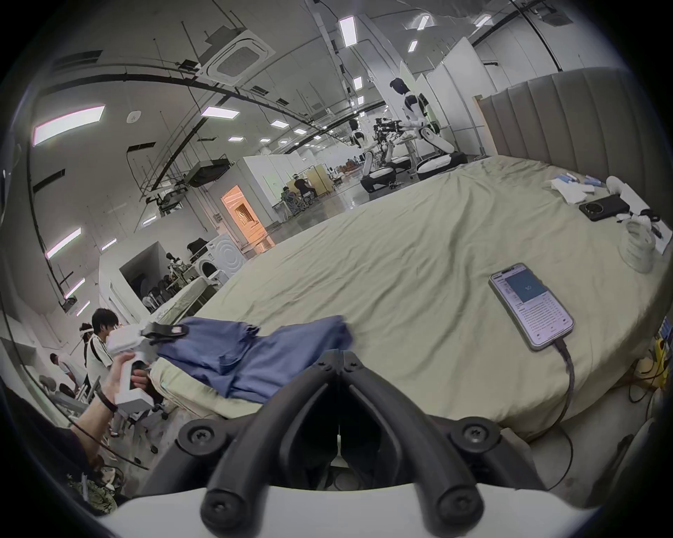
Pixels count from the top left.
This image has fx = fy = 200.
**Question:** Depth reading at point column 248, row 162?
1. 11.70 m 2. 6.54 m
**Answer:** 2

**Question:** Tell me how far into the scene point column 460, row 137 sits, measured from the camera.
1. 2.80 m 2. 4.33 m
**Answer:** 1

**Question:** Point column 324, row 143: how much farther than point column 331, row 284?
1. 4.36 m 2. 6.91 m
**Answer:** 2

